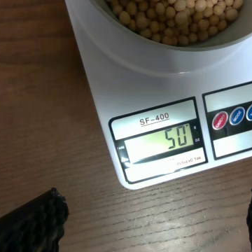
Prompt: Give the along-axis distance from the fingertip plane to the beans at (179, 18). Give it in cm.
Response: 7.8

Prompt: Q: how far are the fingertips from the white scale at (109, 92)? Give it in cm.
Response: 9.7

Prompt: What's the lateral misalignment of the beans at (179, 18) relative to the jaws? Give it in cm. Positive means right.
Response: 1.2

